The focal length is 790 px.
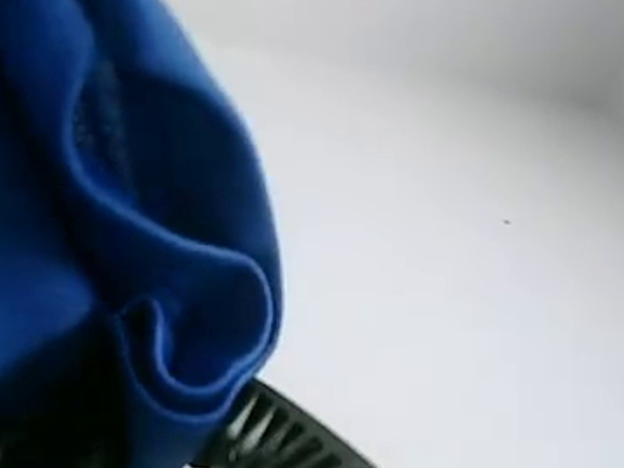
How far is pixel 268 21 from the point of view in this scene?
3.341 feet

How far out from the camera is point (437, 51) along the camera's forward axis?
1.09 metres

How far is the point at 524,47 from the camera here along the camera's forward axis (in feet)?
3.66

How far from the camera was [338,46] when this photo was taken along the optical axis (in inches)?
41.44

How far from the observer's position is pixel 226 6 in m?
1.00

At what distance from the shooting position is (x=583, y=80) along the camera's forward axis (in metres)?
1.15
